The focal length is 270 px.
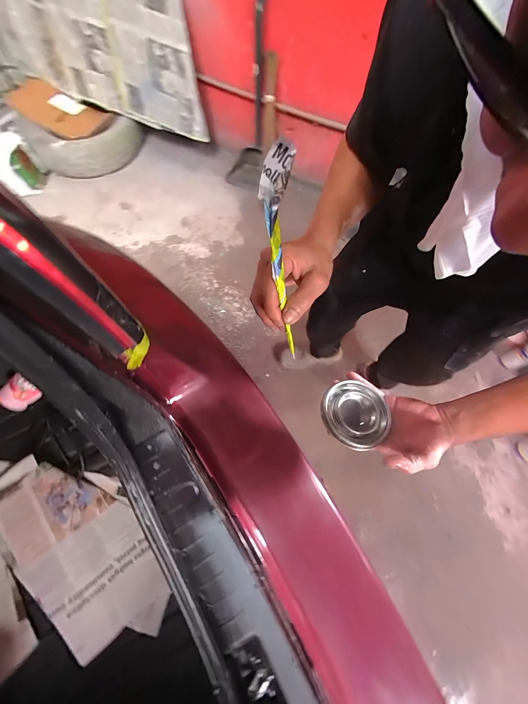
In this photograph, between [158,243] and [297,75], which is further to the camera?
[158,243]

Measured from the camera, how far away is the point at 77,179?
5.293 feet

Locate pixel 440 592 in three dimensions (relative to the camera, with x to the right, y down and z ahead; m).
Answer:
(0.673, 0.918, 1.026)

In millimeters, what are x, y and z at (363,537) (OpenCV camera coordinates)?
(371, 689, 1001)

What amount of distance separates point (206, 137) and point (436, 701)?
6.752 ft

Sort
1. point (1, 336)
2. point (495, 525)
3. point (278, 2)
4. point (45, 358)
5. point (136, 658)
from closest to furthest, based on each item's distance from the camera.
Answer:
point (1, 336)
point (45, 358)
point (136, 658)
point (278, 2)
point (495, 525)

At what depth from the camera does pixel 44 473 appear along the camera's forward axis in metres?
0.483

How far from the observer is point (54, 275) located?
0.871 ft

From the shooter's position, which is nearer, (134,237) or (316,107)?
(316,107)

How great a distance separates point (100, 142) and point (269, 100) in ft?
3.120

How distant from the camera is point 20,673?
1.418 feet

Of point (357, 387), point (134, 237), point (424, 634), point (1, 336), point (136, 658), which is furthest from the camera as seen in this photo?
point (134, 237)

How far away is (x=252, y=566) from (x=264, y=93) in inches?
62.37

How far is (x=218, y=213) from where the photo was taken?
1441mm

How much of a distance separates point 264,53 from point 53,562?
5.284 ft

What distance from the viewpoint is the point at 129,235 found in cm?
139.9

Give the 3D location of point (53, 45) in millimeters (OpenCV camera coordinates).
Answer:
(-1109, -1615, 1420)

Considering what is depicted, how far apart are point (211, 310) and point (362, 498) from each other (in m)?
1.054

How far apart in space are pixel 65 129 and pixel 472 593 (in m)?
3.109

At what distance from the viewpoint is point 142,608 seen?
46.7 centimetres

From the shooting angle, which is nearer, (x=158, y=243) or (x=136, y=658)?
(x=136, y=658)

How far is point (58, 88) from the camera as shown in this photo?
165.4 cm

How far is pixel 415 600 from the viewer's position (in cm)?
98.9
